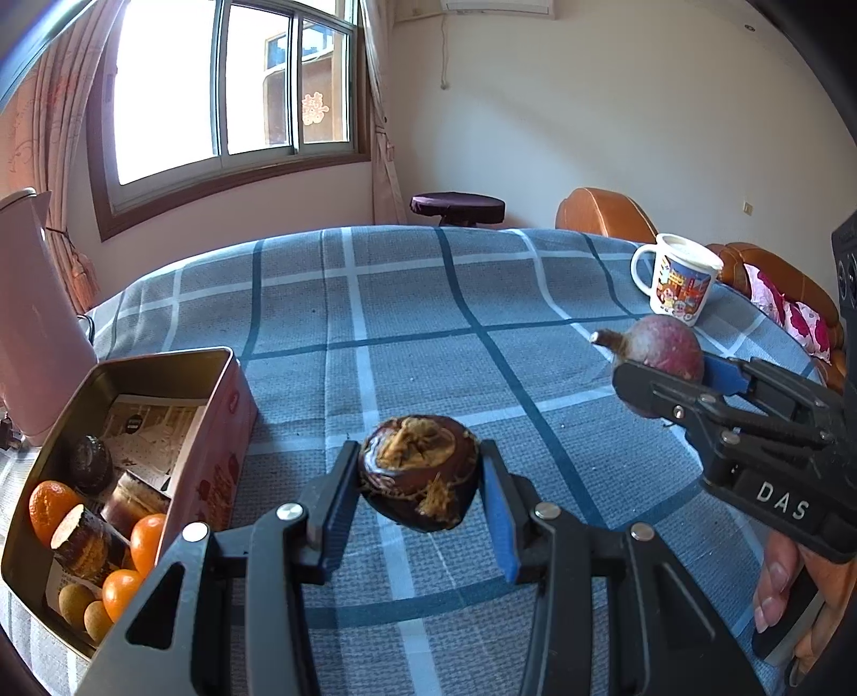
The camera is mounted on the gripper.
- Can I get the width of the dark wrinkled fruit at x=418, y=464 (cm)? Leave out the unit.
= 3.9
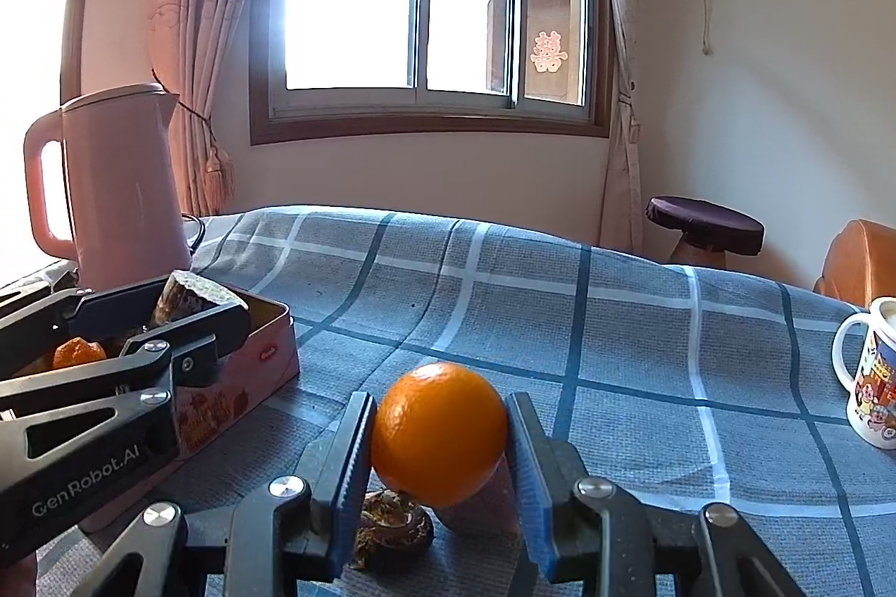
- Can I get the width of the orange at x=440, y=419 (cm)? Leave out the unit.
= 3.4
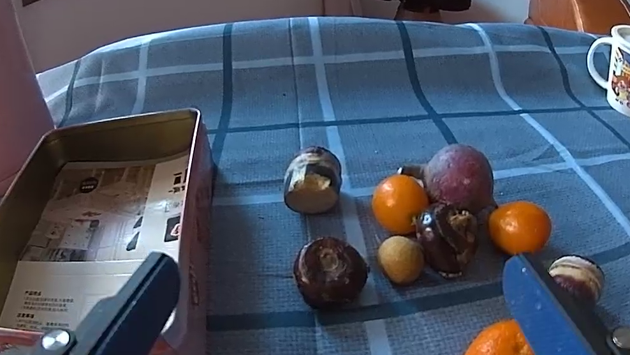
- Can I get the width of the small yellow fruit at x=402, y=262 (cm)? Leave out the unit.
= 2.5
